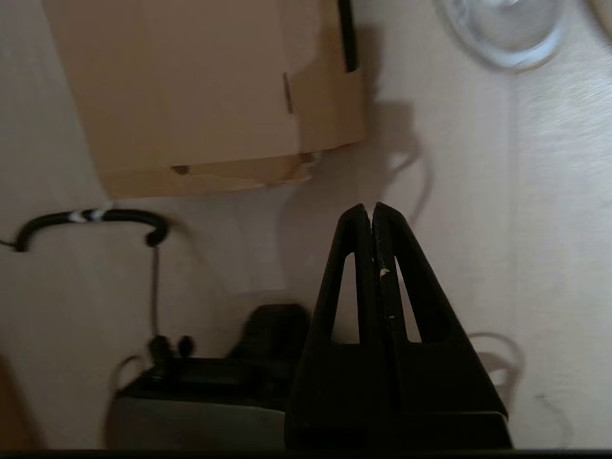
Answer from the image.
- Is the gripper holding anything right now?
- No, its black fingers are together with nothing visible between them.
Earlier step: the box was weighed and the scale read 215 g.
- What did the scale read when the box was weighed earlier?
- The scale read 215 g.
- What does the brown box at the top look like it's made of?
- Cardboard
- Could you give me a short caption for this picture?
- A black gripper points toward a pale surface with a cardboard box and some dark equipment on it.
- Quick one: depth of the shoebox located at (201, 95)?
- 0.469 m
